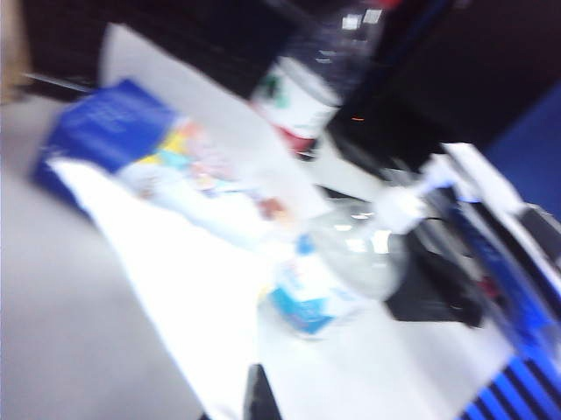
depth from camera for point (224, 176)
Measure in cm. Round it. 26
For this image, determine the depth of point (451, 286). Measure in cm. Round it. 55
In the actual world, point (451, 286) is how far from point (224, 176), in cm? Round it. 42
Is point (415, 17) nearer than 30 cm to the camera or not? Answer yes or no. no
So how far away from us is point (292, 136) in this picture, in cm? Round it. 34
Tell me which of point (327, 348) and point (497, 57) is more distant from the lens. point (497, 57)
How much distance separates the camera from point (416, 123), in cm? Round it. 77
